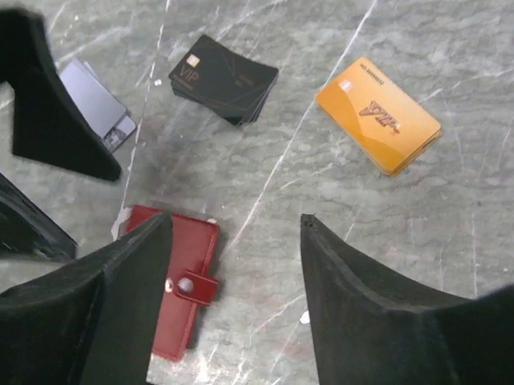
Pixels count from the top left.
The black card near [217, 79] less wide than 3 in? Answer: yes
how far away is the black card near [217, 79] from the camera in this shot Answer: That's 13.4 in.
